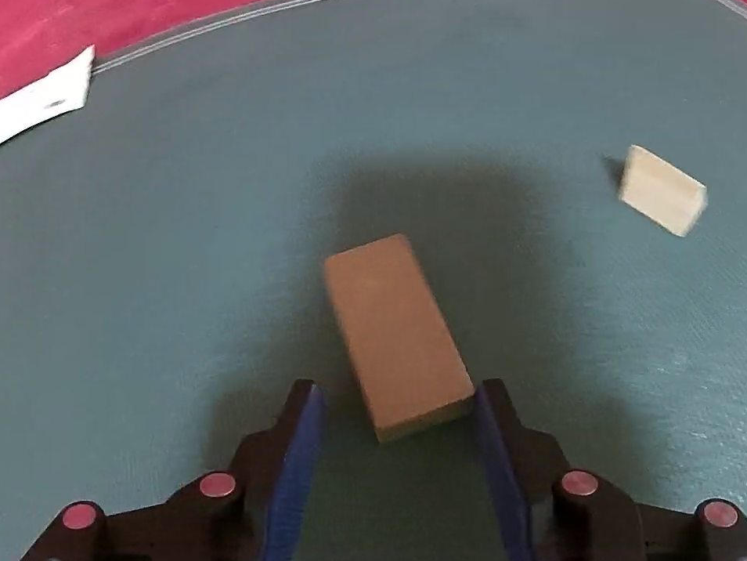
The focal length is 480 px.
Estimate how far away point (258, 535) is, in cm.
7.0
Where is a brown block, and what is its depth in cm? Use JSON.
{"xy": [409, 371], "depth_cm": 12.1}
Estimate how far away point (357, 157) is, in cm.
20.7
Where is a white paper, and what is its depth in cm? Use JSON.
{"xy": [53, 95], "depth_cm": 29.6}
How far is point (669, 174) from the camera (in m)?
0.152
